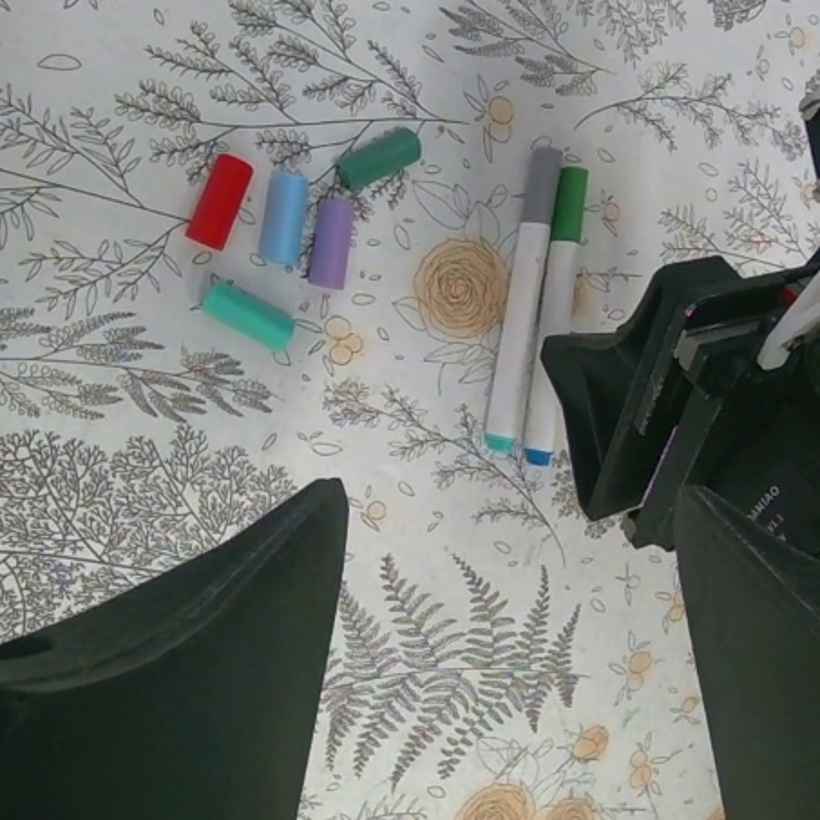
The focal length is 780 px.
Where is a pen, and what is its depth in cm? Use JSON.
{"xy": [558, 301], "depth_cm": 31.6}
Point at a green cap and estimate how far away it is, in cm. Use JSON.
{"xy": [572, 176], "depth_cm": 31.5}
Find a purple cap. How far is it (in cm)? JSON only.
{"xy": [333, 219], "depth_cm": 27.3}
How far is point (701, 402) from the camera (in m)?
0.201
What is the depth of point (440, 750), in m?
0.330
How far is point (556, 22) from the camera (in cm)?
31.1
